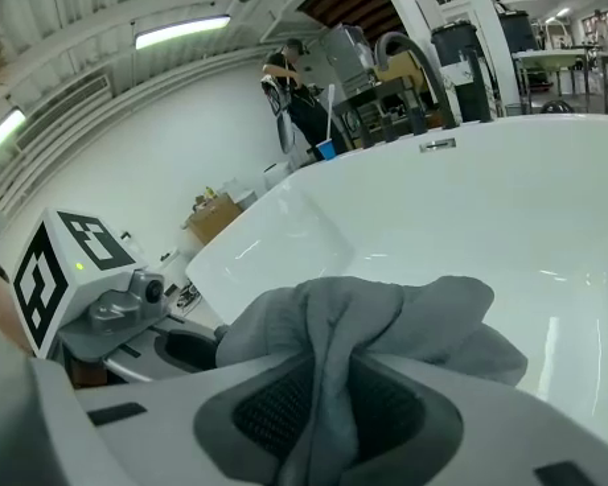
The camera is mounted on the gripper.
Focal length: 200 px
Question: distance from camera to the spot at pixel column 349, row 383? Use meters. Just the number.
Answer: 0.085

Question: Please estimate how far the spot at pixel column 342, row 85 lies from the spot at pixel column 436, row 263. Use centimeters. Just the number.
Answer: 315.6

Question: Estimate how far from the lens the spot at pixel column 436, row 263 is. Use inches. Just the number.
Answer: 24.8

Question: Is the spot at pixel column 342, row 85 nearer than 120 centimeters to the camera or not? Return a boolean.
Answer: False

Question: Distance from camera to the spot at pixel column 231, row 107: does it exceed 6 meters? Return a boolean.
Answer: False

